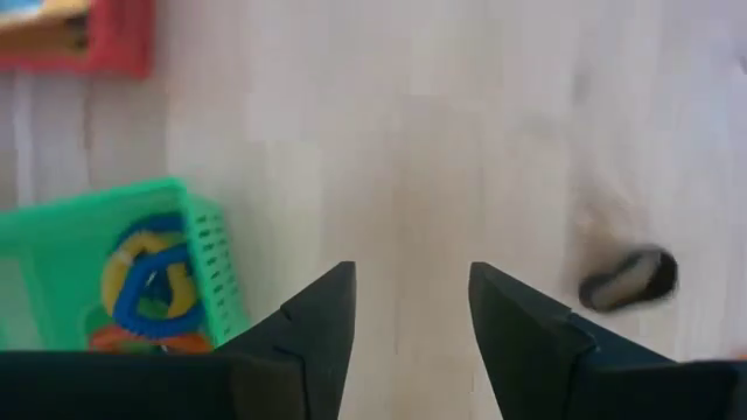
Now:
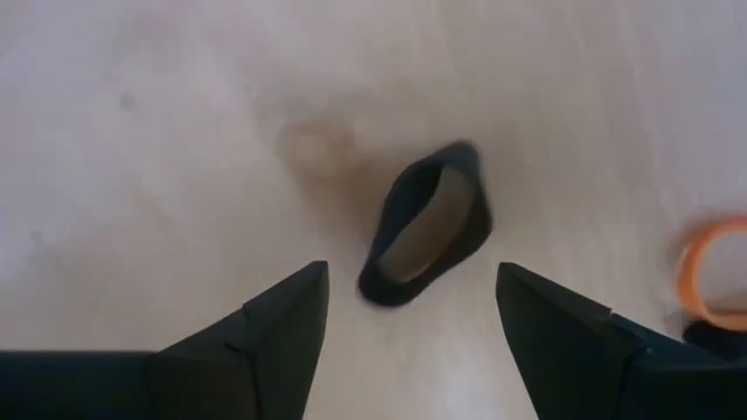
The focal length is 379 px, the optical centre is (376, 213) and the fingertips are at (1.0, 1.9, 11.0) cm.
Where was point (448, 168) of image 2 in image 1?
[646, 257]
